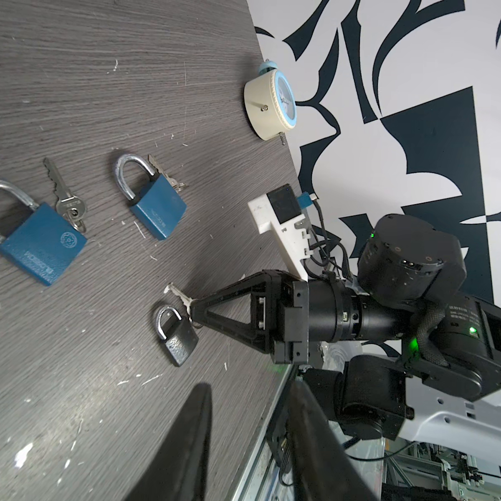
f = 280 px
Query: What's the camera depth reading for the blue padlock located at column 43, row 246?
Result: 0.171 m
Query: Tell me how to nudge the arm so it's aiming right at the blue padlock located at column 43, row 246.
Result: left: 0.123 m and up: 0.007 m
Query: gripper to the silver key located at column 177, row 185 move?? left right up down fwd back
Result: left: 0.066 m, up: 0.008 m and forward: 0.212 m
Query: How far is the black padlock located at column 180, row 340 displaced sideways from the gripper fingers?
Result: left: 0.058 m
Query: 0.06 m forward along the gripper axis — would that still leave it short of the black padlock located at column 180, row 340?
Result: yes
